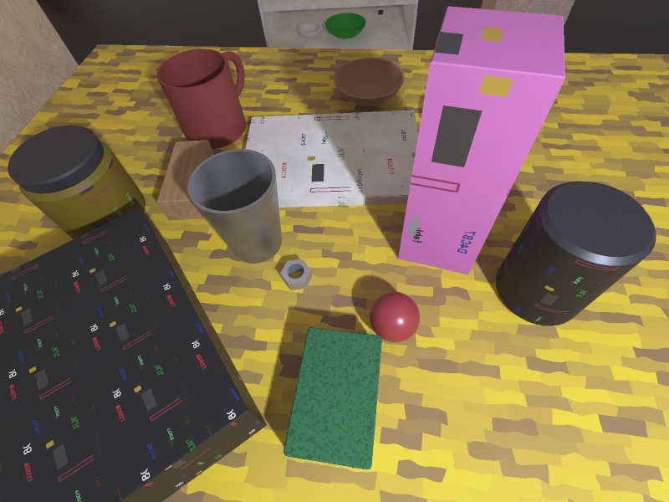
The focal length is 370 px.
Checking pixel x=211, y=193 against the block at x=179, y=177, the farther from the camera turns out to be the block at x=179, y=177.
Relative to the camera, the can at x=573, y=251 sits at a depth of 246 mm.
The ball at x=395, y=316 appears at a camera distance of 298 mm.
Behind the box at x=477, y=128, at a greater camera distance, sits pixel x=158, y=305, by 65 mm.
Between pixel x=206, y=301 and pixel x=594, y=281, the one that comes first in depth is pixel x=594, y=281.
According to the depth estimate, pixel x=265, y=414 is 302 mm from the camera.
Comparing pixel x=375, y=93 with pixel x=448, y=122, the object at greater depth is pixel x=375, y=93.
